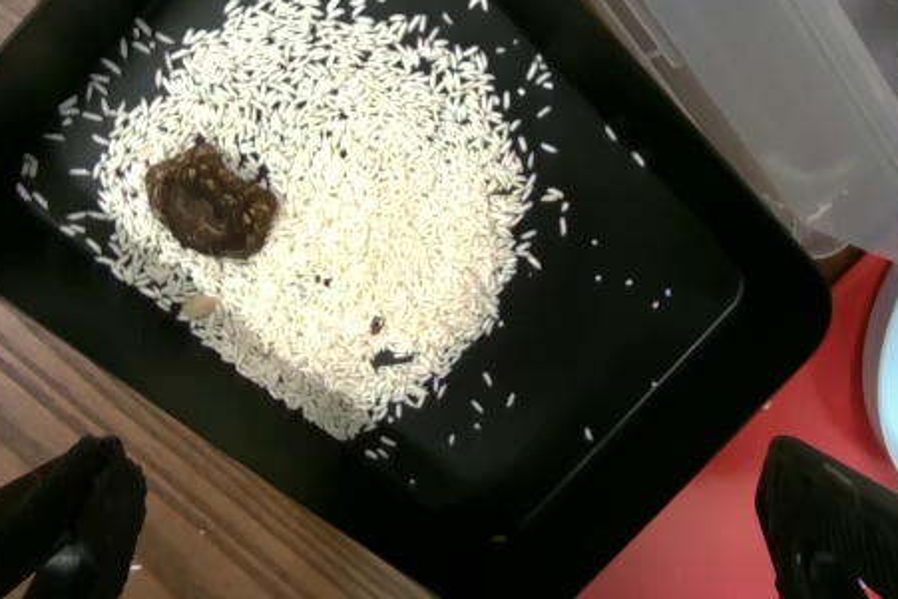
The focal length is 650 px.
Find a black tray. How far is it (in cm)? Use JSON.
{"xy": [526, 502], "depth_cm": 28.5}
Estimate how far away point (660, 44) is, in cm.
24.2
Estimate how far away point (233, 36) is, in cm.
22.2
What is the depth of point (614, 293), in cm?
26.9
